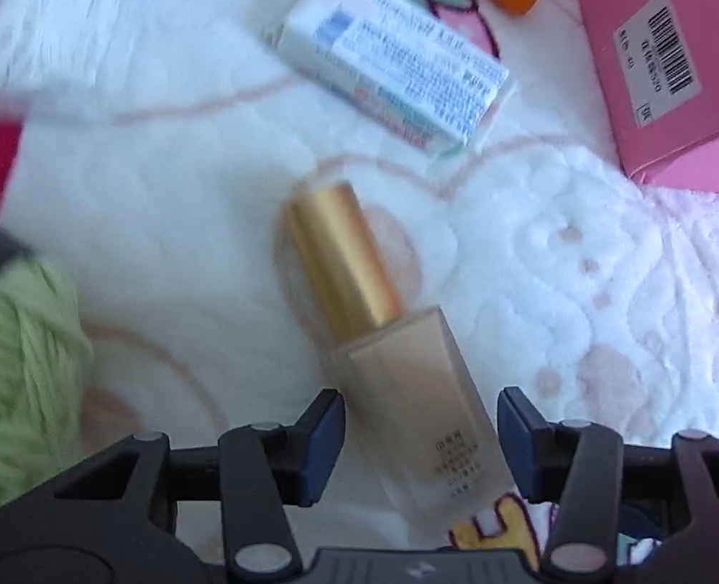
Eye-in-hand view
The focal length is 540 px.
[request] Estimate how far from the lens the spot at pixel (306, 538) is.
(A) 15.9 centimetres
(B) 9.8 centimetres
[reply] A
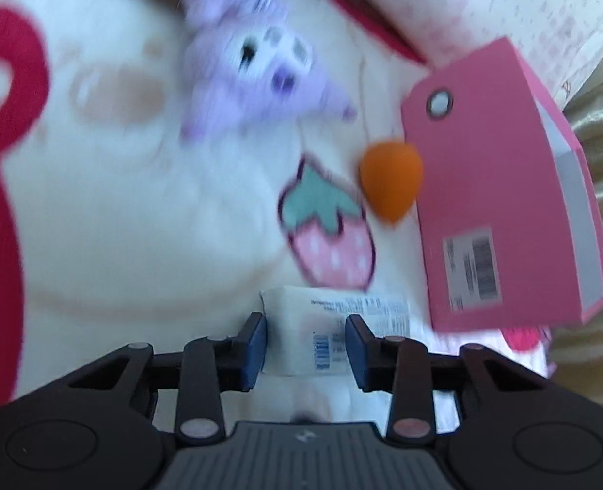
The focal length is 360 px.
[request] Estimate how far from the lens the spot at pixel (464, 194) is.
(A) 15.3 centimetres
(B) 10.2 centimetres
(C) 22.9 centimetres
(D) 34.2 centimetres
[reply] C
